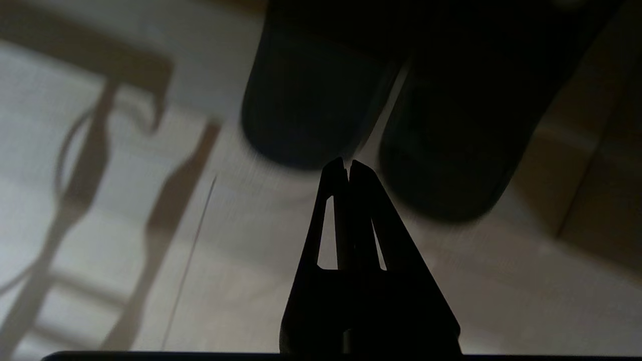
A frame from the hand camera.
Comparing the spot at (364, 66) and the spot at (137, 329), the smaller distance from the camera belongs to the spot at (364, 66).
